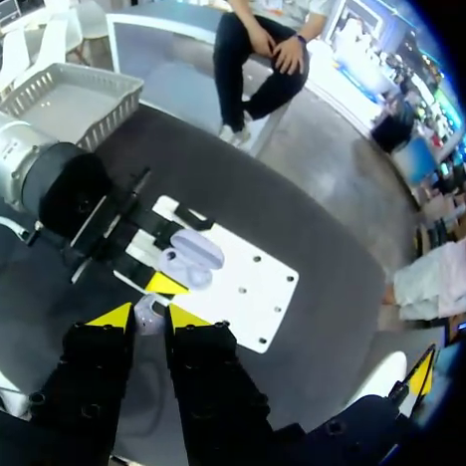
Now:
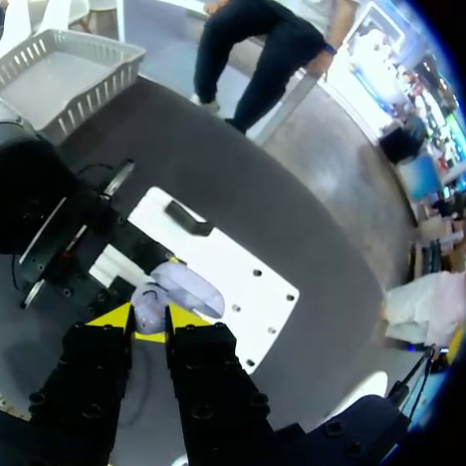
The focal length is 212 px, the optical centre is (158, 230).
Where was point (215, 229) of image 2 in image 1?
[215, 224]
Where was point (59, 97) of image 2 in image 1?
[74, 126]
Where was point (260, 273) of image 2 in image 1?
[259, 259]
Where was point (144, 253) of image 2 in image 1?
[163, 228]
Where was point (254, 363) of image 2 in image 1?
[266, 341]
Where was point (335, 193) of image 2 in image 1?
[333, 192]
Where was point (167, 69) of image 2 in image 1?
[161, 91]
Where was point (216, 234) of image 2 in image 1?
[217, 228]
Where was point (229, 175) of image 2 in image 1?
[224, 180]
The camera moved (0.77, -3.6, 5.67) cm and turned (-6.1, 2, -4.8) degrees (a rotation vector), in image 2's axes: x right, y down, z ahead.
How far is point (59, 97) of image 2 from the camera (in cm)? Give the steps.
In image 1: (74, 126)
Lens distortion: too large to triangulate
Depth by eye ≈ 32.5 cm
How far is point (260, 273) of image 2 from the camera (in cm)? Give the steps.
In image 1: (259, 259)
Lens distortion: too large to triangulate
Depth by eye ≈ 27.7 cm
